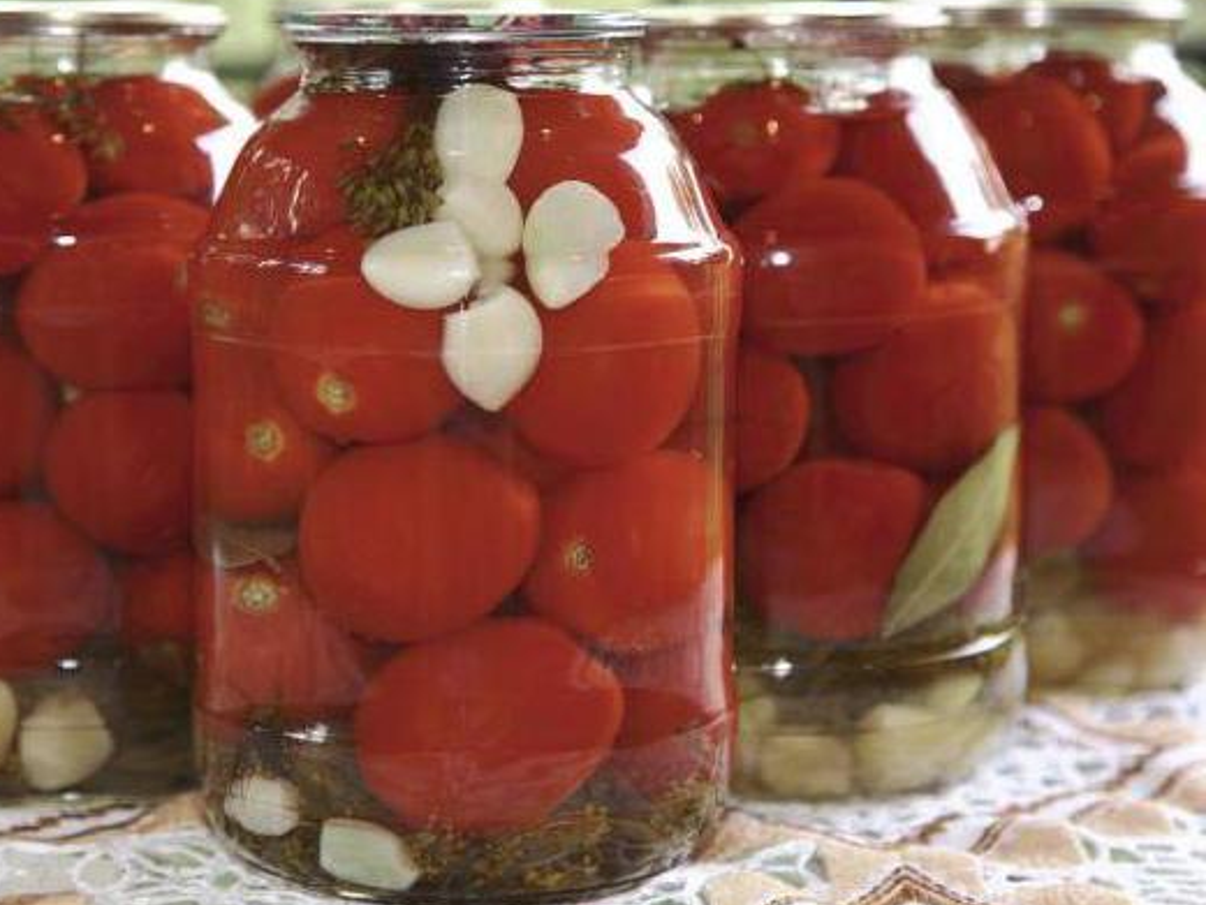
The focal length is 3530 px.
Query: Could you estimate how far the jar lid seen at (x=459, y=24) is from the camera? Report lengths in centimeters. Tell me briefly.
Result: Roughly 84.6 cm from the viewpoint.
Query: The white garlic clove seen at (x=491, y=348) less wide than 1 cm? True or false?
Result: False.
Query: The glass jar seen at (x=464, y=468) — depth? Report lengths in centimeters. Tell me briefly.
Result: The depth is 84.8 cm.
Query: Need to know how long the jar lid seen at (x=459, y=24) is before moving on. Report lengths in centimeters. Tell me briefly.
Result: Looks like 8.8 cm.
